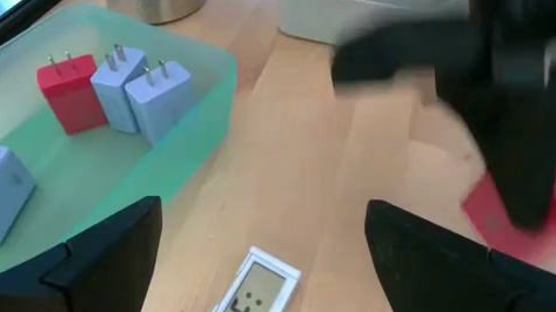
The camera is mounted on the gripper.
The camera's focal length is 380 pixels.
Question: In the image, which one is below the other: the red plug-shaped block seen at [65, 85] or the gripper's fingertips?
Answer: The gripper's fingertips

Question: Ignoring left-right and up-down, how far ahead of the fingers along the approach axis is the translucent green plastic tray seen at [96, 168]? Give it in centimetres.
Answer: 18.9 cm

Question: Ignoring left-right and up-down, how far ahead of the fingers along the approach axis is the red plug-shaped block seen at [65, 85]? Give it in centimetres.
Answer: 19.6 cm

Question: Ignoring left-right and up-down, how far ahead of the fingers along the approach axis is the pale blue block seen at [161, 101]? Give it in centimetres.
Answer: 18.2 cm

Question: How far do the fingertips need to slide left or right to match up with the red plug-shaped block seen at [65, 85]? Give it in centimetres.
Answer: 13.6 cm to the left

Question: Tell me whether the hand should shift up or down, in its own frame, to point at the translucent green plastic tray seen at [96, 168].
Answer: Down

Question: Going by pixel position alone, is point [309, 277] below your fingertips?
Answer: Yes

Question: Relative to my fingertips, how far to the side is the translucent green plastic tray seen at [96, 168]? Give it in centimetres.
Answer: 11.7 cm to the left

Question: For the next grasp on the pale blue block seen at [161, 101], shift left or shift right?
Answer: Left

